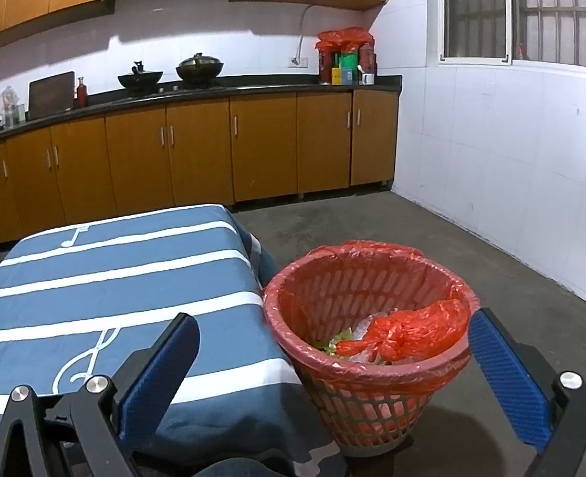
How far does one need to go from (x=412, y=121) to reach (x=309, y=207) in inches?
35.40

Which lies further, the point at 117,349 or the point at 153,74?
the point at 153,74

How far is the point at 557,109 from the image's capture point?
3.131ft

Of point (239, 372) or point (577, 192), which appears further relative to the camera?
point (577, 192)

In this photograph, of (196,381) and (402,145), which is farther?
(402,145)

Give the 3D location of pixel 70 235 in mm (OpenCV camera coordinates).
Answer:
(-496, 2, 593)

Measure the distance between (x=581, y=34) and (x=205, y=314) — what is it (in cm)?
183.6

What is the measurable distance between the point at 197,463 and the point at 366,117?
2.109 m

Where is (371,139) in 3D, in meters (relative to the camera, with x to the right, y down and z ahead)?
(0.528, -0.675, 2.093)

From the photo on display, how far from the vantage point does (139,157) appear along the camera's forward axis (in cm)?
166.8

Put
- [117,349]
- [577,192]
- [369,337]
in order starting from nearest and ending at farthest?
[117,349] < [369,337] < [577,192]

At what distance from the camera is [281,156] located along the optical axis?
1.951 m

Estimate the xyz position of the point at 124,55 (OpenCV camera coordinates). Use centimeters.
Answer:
(-123.7, -124.0, 179.1)

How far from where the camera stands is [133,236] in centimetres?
58.2

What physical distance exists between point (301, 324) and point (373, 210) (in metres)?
1.656

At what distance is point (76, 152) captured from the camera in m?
1.514

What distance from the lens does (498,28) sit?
128.8cm

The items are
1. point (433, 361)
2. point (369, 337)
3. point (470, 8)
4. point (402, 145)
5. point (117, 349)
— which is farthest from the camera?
point (402, 145)

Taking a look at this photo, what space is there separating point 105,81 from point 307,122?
1501 millimetres

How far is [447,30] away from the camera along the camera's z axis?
5.136 feet

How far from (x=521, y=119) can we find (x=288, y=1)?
1844 mm

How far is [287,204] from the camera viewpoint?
2.135 meters

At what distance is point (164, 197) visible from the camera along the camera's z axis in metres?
1.813
